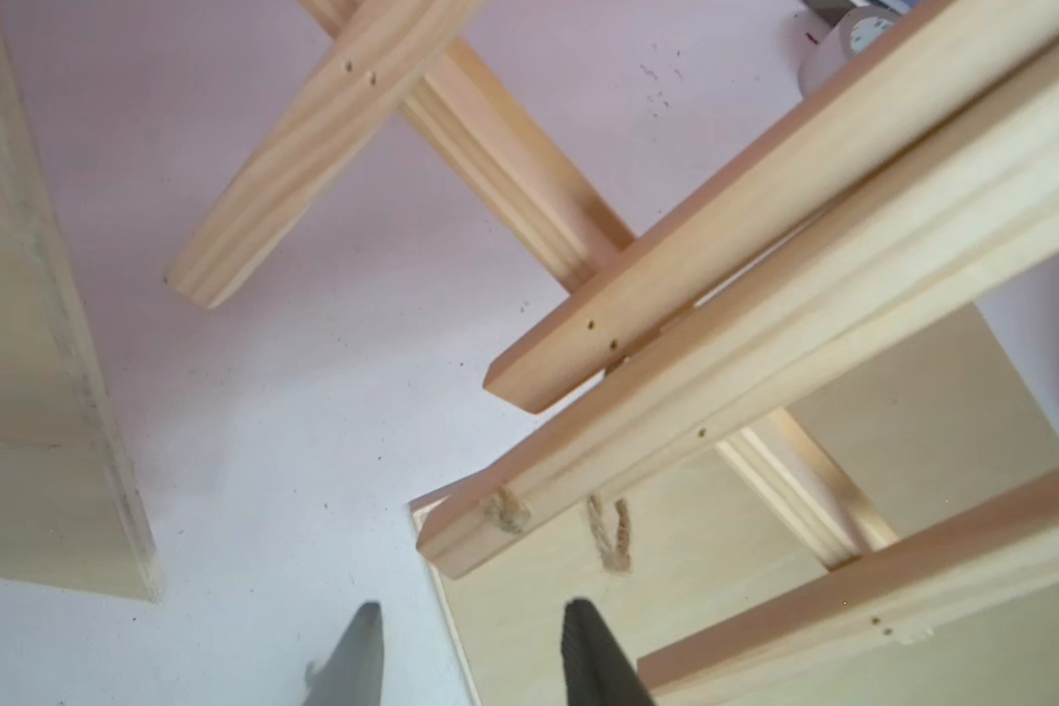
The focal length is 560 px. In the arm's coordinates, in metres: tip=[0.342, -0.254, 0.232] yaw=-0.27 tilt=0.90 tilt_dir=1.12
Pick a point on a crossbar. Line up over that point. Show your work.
Crossbar: pixel (503, 161)
Going straight down, the gripper lands at: (384, 597)
Error right in the image ≈ 0.004 m
Error up in the image ≈ 0.082 m
Image right, in the arm's axes = (cos(yaw), sin(yaw)) = (cos(-0.27), sin(-0.27)) = (0.964, -0.267)
Image up, in the arm's axes = (-sin(yaw), cos(yaw)) = (0.267, 0.964)
Move = error right × image right + error up × image up = 0.004 × (0.964, -0.267) + 0.082 × (0.267, 0.964) = (0.026, 0.078) m
Goal = tip + move = (0.342, -0.254) + (0.026, 0.078) = (0.368, -0.176) m
Distance to move = √(0.026² + 0.078²) = 0.082 m
Already lined up (within 0.02 m)? 0.082 ≥ 0.02, so no
